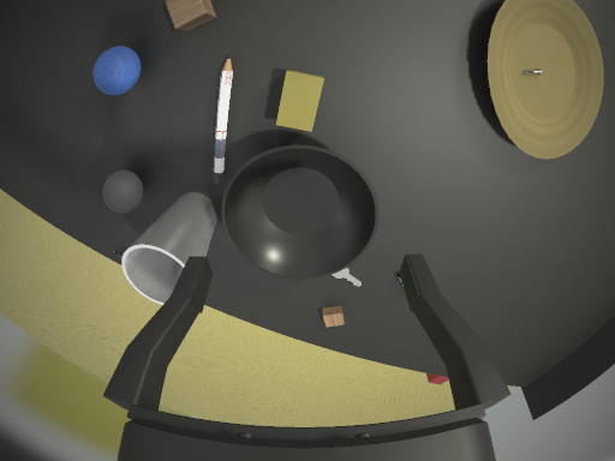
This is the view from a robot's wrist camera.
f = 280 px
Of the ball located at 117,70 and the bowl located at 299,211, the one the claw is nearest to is the bowl.
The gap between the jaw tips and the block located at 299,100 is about 12cm.
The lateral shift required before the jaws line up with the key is 5cm to the right.
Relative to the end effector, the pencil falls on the left.
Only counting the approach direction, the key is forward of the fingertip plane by 11cm.
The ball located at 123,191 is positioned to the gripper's left.
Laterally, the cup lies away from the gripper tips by 10cm to the left.
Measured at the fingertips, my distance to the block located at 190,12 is 19cm.
